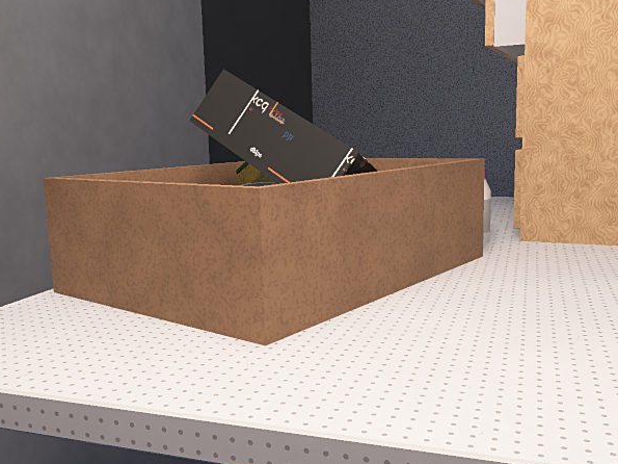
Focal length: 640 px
Seen from the camera, the box seen at 273,135 lies further off than the spot at 104,412 by about 24.9 centimetres.
Seen from the camera, the spot at 280,325 lies further off than the spot at 160,418 by about 12.0 centimetres.
Seen from the camera, the spot at 609,76 lies further off than the spot at 483,327 by about 29.7 centimetres.
Seen from the camera, the spot at 79,46 lies further off than the spot at 170,222 by about 65.2 centimetres.
In the real scene, the spot at 79,46 and the box seen at 273,135 are separated by 71.5 centimetres, point to point.
